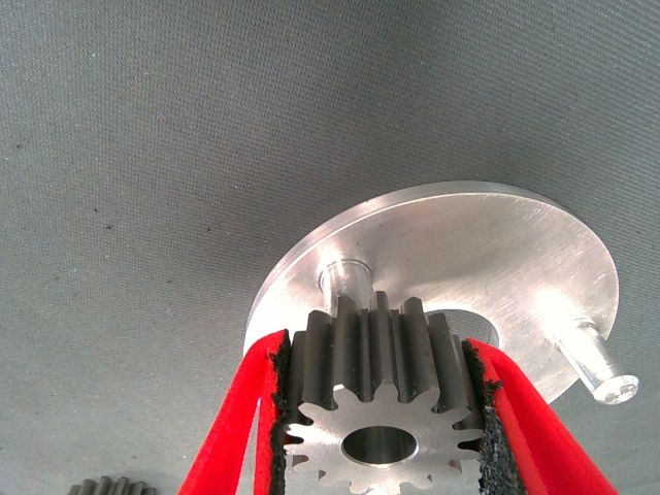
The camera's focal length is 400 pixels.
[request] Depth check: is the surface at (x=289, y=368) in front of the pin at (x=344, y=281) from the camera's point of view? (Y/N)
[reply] Y
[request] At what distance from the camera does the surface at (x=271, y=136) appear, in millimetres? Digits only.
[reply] 101
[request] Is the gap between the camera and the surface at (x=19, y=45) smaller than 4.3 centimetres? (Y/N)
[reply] N
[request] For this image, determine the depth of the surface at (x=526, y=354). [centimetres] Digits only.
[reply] 15.0
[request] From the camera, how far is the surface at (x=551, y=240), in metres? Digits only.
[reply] 0.120
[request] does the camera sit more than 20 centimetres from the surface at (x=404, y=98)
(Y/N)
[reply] N
